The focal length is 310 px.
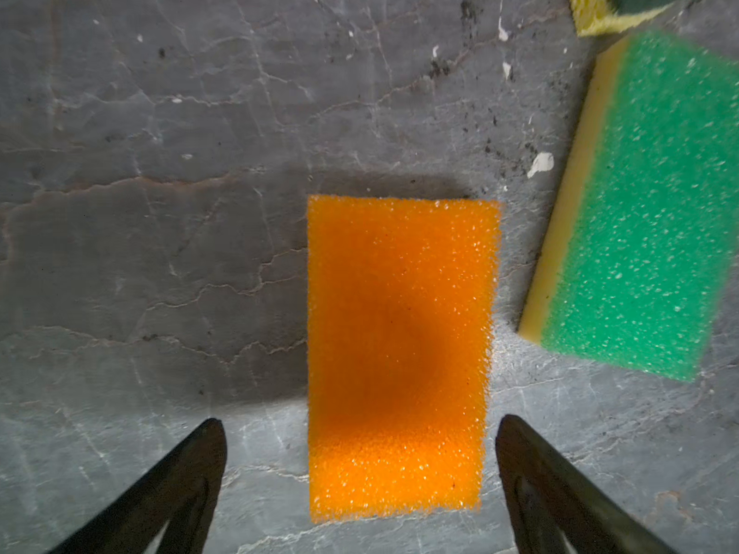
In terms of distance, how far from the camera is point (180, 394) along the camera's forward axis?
0.127 m

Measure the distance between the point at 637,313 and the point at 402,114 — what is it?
119mm

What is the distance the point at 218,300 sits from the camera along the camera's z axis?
12.3 centimetres

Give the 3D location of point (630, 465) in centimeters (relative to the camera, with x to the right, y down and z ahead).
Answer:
(13.0, 8.8, 16.1)

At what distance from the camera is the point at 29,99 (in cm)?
10.4

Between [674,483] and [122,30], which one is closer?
[122,30]

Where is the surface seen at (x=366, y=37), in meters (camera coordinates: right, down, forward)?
(-0.001, -0.086, 0.115)

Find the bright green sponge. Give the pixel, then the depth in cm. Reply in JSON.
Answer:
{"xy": [654, 201], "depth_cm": 12.0}

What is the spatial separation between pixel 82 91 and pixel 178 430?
12.6 centimetres

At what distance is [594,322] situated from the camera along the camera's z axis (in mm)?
124

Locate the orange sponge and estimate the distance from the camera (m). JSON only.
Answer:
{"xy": [399, 354], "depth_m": 0.117}

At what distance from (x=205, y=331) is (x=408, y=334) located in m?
0.081

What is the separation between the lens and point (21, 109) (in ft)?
0.342

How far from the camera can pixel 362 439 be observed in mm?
120

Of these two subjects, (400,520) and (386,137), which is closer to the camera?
(386,137)

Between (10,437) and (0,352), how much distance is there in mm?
33

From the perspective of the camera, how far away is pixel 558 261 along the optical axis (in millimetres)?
126

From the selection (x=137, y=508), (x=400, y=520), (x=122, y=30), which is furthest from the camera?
(x=400, y=520)

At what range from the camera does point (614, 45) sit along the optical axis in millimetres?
119
